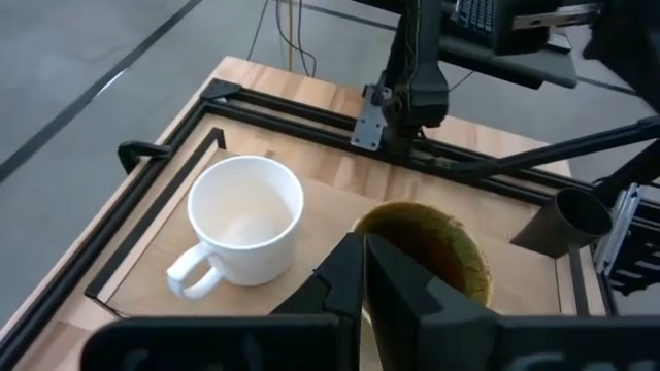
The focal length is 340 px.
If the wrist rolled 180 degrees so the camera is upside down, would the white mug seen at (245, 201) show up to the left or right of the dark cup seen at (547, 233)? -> right
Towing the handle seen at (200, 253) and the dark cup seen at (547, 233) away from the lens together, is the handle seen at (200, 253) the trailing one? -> yes
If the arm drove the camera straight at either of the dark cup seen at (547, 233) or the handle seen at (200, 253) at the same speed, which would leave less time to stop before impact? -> the handle
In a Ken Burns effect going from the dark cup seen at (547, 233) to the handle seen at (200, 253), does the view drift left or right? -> left
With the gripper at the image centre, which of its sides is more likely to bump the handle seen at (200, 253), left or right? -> left
